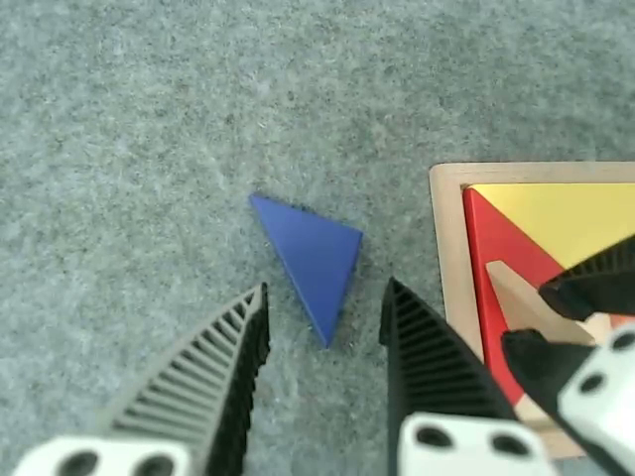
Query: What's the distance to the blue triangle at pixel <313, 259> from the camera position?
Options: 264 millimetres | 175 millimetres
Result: 175 millimetres
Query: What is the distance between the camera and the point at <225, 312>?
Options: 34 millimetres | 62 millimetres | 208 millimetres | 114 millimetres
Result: 114 millimetres
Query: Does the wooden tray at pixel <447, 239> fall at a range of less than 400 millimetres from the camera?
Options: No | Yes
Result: Yes
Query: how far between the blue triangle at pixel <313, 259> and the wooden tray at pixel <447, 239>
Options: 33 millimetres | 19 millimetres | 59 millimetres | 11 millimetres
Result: 59 millimetres
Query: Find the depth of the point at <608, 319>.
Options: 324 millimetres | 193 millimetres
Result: 193 millimetres
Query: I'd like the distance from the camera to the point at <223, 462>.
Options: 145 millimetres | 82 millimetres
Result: 82 millimetres
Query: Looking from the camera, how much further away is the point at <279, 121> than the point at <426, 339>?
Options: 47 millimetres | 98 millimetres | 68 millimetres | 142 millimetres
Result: 98 millimetres
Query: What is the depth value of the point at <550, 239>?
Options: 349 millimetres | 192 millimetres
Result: 192 millimetres
